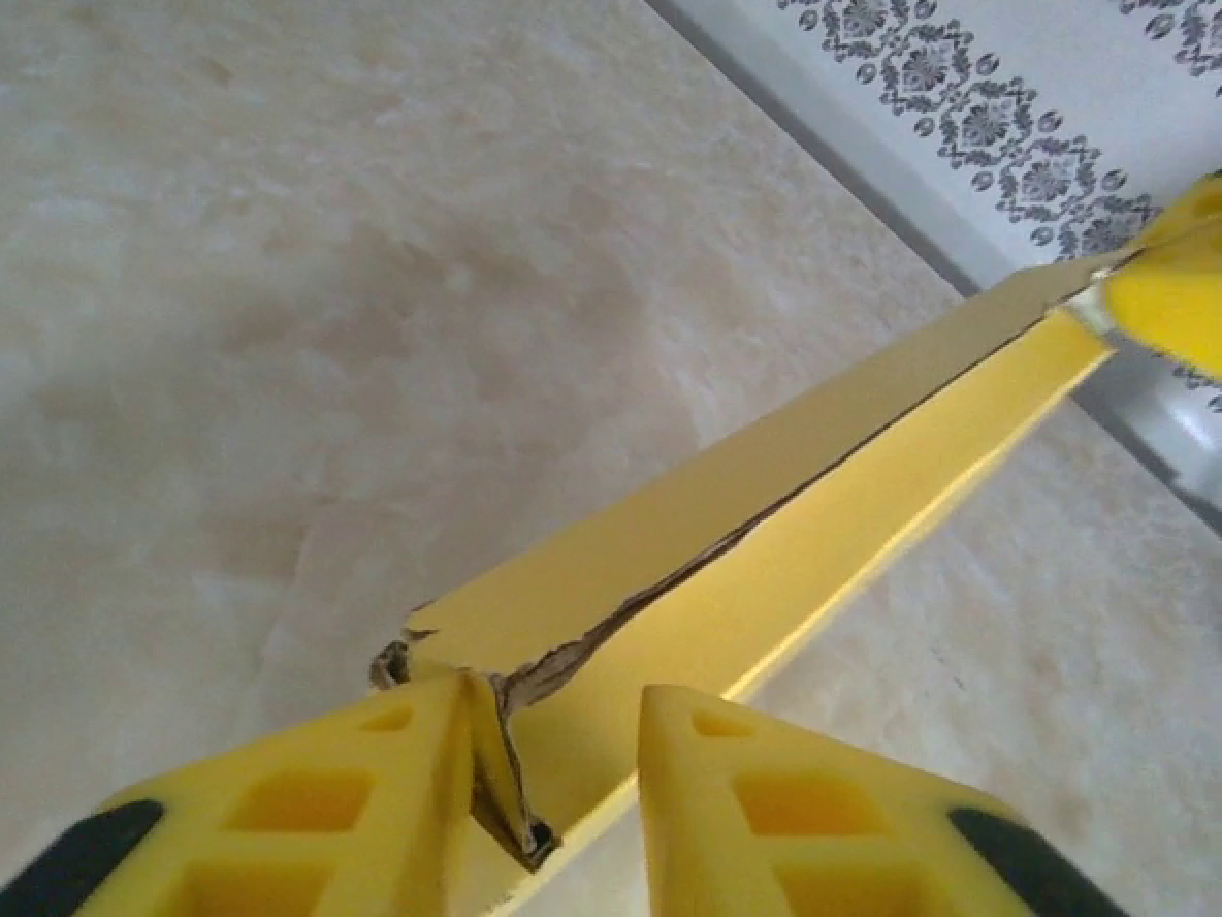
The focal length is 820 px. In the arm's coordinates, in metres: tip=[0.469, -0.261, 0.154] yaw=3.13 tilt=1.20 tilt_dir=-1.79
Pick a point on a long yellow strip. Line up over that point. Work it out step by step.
Long yellow strip: at (756, 602)
Going straight down, the gripper lands at: (554, 724)
Offset right in the image ≈ 0.029 m
Offset up in the image ≈ 0.020 m
Image right, in the arm's axes = (cos(yaw), sin(yaw)) = (cos(3.13), sin(3.13)) = (-1.000, 0.012)
Image up, in the arm's axes = (-sin(yaw), cos(yaw)) = (-0.012, -1.000)
Move = offset right × image right + offset up × image up = 0.029 × (-1.000, 0.012) + 0.020 × (-0.012, -1.000) = (-0.029, -0.020) m
Target = tip + move = (0.469, -0.261) + (-0.029, -0.020) = (0.440, -0.281) m
Length of the move = √((-0.029)² + (-0.020)²) = 0.035 m
Lined up before moving (within 0.02 m)? 0.035 ≥ 0.02, so no
